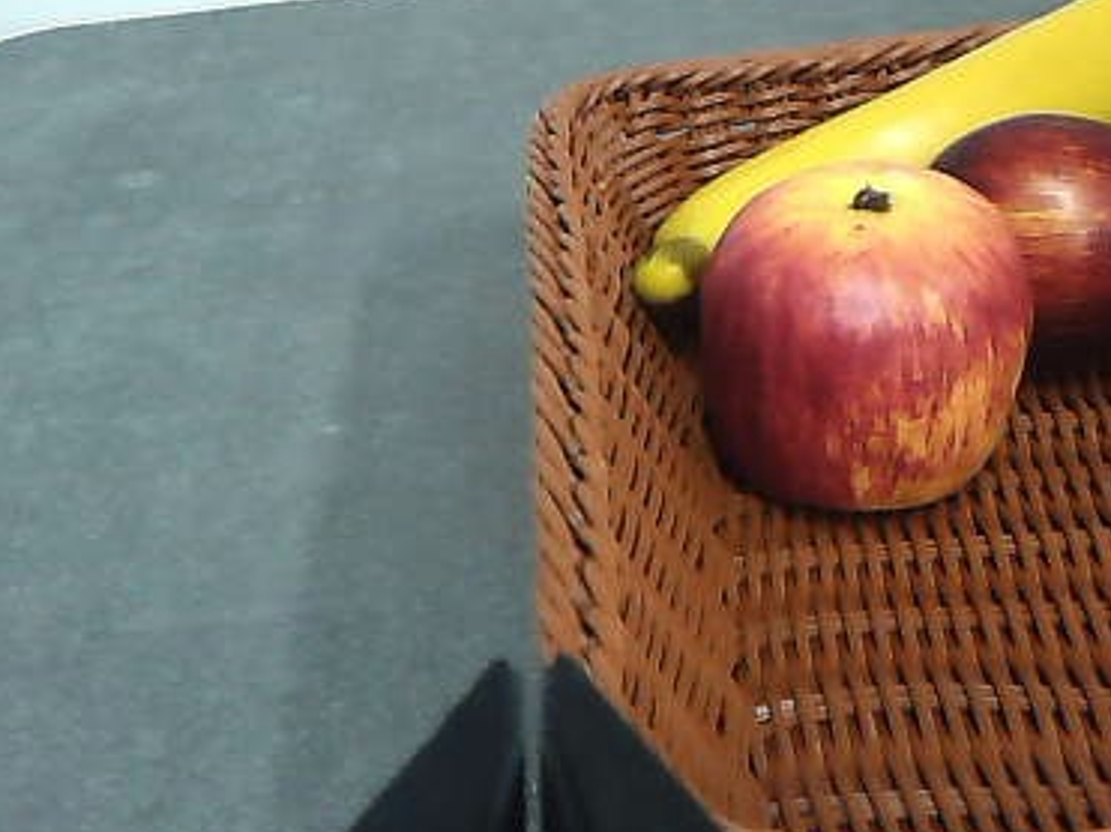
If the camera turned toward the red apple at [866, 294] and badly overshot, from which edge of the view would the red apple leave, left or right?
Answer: Left
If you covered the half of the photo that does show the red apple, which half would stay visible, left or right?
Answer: Left
